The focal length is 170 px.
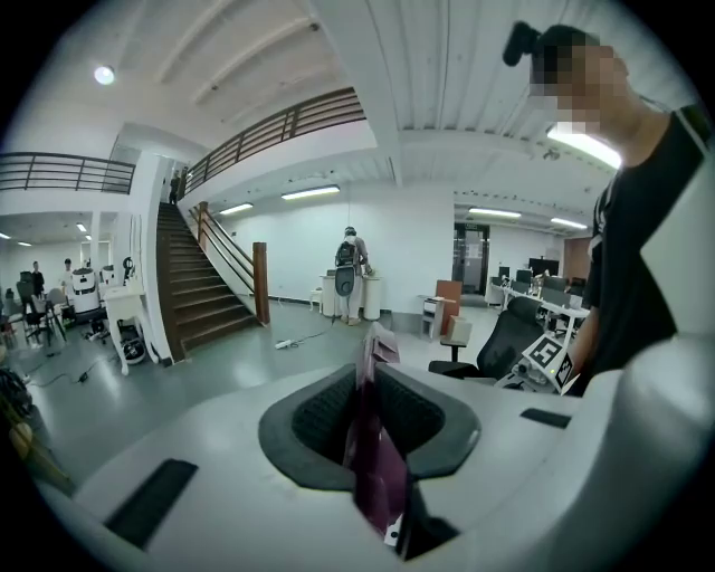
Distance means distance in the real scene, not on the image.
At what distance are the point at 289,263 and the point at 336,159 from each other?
2.435 m

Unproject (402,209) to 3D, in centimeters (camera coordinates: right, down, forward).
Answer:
(73.6, -132.9, 284.2)

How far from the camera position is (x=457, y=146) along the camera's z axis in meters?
1.427

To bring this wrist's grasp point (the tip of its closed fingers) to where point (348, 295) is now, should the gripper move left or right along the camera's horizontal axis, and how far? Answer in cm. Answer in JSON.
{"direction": "left", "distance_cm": 21.5}

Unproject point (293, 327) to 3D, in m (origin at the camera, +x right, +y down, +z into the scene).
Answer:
(-1.037, 0.681, 2.391)

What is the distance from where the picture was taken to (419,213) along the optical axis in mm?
2778

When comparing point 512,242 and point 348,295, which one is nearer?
point 348,295

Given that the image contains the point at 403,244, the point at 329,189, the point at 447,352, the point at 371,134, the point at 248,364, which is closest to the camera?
the point at 248,364

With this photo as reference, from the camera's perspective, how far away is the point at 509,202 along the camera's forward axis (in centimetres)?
280.8

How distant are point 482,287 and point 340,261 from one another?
4469 mm

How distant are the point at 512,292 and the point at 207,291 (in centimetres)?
600.8

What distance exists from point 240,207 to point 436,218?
4106 millimetres

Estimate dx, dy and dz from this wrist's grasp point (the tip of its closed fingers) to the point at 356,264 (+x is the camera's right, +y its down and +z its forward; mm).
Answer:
(-81, -336, 2387)

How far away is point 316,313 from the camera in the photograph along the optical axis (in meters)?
3.140

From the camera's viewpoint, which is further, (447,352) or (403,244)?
(403,244)

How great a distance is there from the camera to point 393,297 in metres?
3.098

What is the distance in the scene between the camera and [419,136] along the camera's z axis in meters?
1.492

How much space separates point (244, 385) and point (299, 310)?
2.166m

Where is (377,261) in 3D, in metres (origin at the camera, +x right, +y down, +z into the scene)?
(0.283, -0.392, 3.091)

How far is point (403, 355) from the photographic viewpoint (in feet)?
6.619

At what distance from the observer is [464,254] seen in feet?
14.763

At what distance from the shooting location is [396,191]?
281.8cm

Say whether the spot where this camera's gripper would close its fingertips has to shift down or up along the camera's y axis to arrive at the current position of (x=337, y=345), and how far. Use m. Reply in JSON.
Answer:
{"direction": "down", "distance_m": 0.721}

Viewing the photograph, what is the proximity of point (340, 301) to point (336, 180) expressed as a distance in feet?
7.487

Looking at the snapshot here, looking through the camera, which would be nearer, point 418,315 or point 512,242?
point 418,315

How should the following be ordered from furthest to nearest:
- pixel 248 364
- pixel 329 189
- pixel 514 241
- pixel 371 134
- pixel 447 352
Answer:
pixel 514 241 → pixel 329 189 → pixel 447 352 → pixel 371 134 → pixel 248 364

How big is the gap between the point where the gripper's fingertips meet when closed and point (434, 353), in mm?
2348
